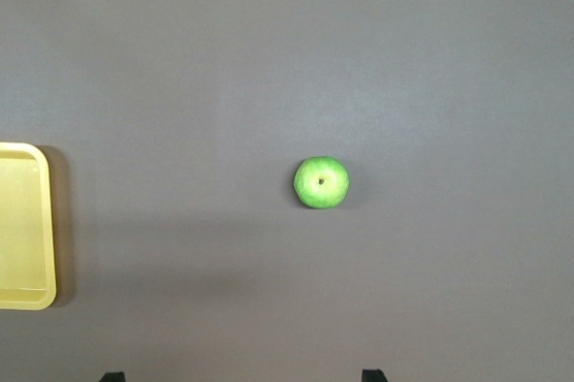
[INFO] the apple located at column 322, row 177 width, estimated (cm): 7.7
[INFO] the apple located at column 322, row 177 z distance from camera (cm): 55.5
